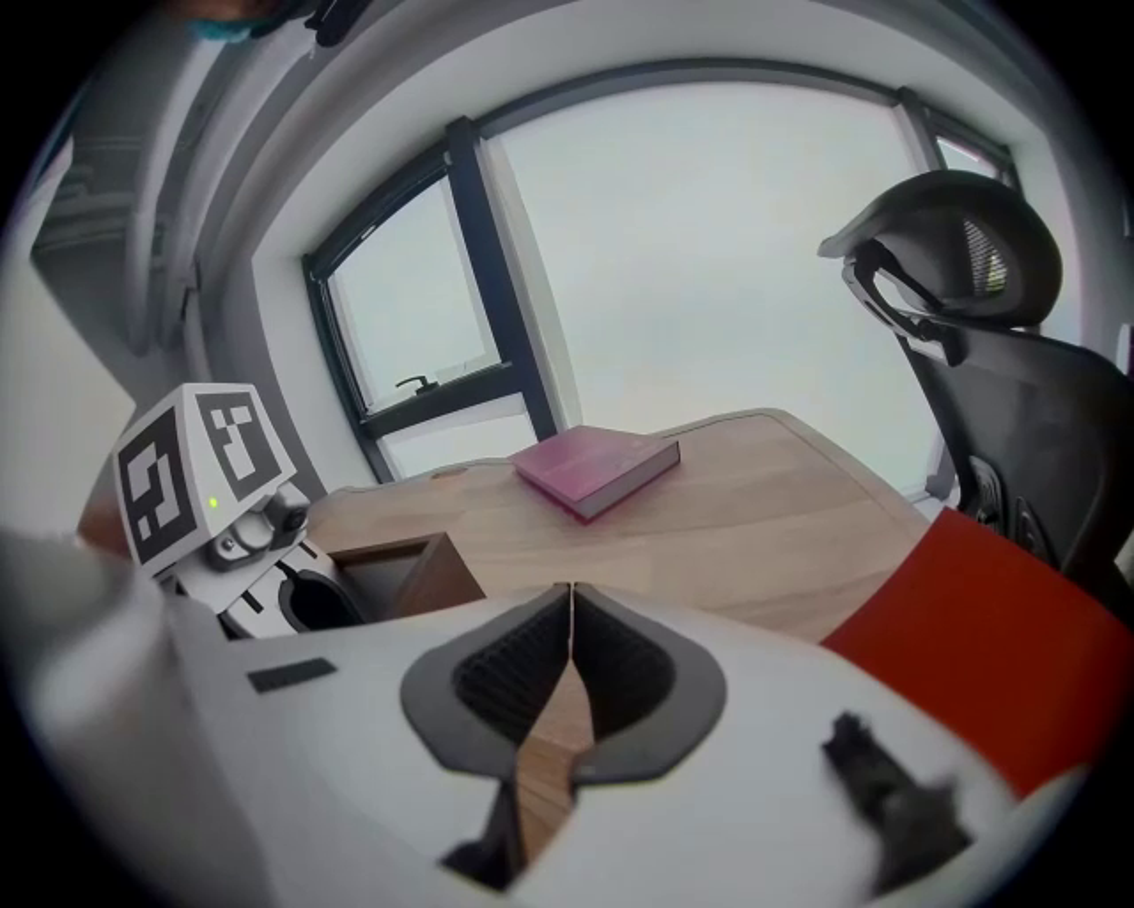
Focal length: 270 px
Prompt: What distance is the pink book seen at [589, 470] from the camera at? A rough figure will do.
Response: Depth: 318 millimeters.

